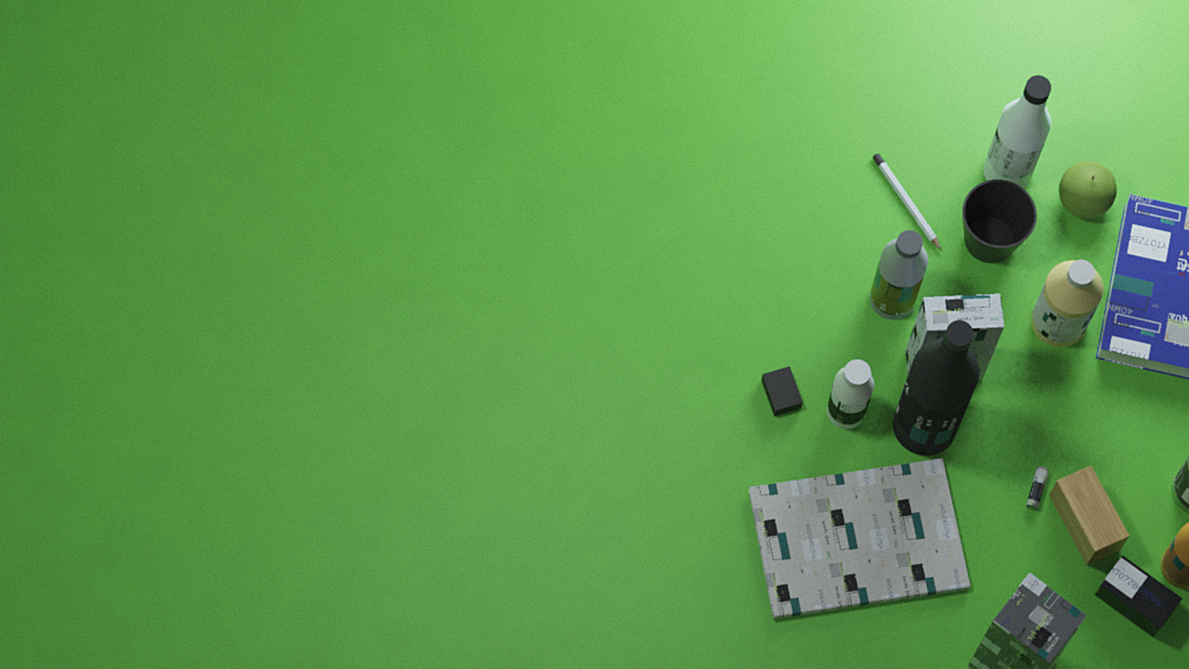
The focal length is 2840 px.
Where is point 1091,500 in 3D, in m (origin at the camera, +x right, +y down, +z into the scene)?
(0.572, 0.191, 3.265)

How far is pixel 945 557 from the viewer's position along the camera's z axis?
3.281 meters

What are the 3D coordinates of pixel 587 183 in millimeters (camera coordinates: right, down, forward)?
(-8, -184, 3459)

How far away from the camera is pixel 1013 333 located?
3.397 m

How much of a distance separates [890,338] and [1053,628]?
0.475 metres

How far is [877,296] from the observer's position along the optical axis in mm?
3366

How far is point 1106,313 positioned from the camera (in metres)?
3.392

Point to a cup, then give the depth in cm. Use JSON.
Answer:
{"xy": [997, 219], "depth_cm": 344.6}

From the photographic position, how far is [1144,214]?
134.67 inches

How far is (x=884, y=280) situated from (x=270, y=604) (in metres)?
0.803

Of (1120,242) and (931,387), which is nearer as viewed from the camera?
(931,387)

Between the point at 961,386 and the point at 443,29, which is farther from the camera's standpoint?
the point at 443,29

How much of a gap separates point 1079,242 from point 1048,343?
0.140m

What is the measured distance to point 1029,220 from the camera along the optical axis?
11.102 ft

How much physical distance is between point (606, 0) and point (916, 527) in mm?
777

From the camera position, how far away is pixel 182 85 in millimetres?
3497

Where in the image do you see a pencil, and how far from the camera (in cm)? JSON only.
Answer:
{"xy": [906, 200], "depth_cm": 344.8}

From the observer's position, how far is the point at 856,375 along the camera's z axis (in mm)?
3235
